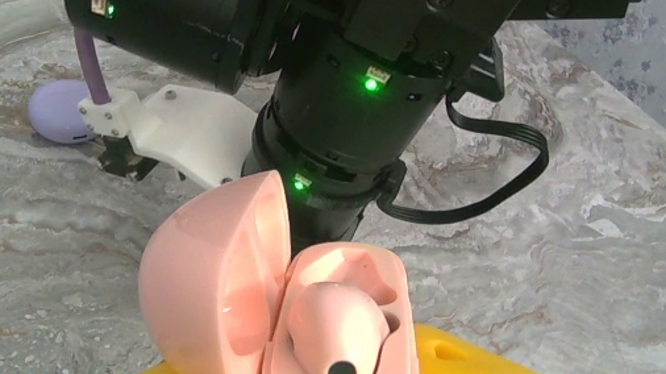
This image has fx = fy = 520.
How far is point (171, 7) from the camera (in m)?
0.159
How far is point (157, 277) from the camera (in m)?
0.065
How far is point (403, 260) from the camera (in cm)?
36.4
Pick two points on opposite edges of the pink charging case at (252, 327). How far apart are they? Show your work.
True size: about 3.6 cm
Edge pixels: (148, 327), (413, 327)
Size in pixels = 413 - 148 = 265 px
